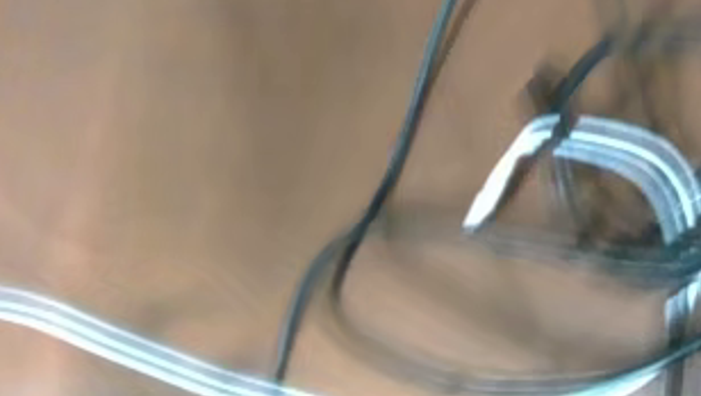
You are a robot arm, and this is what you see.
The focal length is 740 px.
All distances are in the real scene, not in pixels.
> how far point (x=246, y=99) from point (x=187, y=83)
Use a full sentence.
The distance of point (x=246, y=99) from point (x=187, y=83) is about 7.4 cm.
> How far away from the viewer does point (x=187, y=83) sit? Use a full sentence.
The estimated depth of point (x=187, y=83) from the camera is 47.7 cm.
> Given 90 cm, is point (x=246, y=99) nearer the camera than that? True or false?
True
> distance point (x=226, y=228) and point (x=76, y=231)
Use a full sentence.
The segment joining point (x=226, y=228) and point (x=76, y=231) has a length of 21.4 cm.
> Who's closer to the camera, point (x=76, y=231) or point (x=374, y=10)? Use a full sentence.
For point (x=76, y=231) versus point (x=374, y=10), closer to the camera is point (x=374, y=10).
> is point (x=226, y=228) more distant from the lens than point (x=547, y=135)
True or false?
True
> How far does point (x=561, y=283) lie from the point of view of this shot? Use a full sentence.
Point (x=561, y=283) lies at roughly 24.0 cm from the camera.
